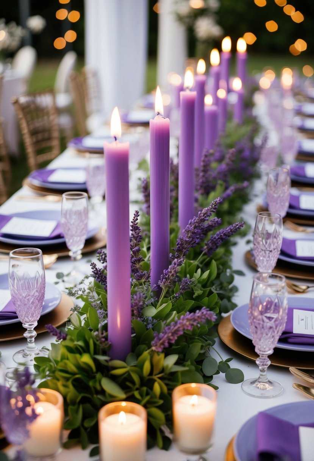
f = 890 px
> length the white pillar candle at x=44, y=431 please
6.3 centimeters
> is the glass votive holder at x=193, y=416 over 2 centimeters wide
True or false?
true
> Tell me if the purple taper candle at x=118, y=242 would slide into a 5 centimeters opening without touching the sides. True or false?
true
> Which one is physically bigger: the glass votive holder at x=193, y=416, or the crystal wine glass at x=266, y=328?
the crystal wine glass
> Longest side of the purple taper candle at x=118, y=242 — how long?
31.3 centimeters
